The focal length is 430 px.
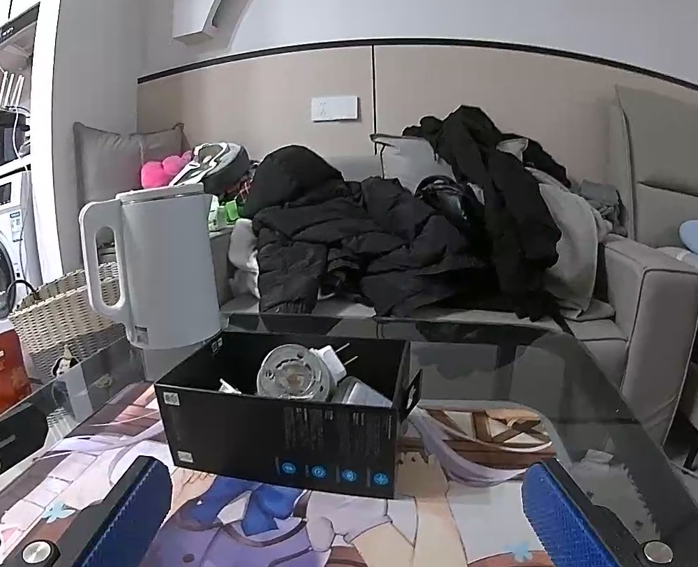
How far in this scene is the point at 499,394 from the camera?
0.403 metres

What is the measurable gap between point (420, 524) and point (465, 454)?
87 mm

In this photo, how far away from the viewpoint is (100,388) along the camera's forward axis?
0.421 metres

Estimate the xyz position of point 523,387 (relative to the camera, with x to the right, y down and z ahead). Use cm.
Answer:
(18.5, 10.6, 41.9)

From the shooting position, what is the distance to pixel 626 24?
120.5 cm

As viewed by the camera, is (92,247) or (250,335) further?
(92,247)

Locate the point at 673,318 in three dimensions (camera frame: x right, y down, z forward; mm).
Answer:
(705, 48, 733)

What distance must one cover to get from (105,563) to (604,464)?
1.133 feet

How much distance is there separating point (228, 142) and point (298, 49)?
0.454m

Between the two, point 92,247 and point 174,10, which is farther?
point 174,10

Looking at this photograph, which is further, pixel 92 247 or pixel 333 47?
pixel 333 47

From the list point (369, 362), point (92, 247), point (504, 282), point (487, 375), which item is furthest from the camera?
point (504, 282)

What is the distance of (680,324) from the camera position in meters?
0.733

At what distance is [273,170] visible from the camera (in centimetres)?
121.3

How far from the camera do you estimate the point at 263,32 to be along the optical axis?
1485 mm

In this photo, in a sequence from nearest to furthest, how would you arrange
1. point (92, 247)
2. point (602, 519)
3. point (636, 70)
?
1. point (602, 519)
2. point (92, 247)
3. point (636, 70)

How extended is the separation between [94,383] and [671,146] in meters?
1.745

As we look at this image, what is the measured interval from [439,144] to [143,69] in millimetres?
1360

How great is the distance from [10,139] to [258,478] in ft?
6.032

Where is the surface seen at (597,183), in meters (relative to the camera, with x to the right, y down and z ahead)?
(0.844, -0.367, 1.267)

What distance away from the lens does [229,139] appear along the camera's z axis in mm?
1576

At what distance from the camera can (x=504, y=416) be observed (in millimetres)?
356

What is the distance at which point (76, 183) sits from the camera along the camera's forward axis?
4.242ft
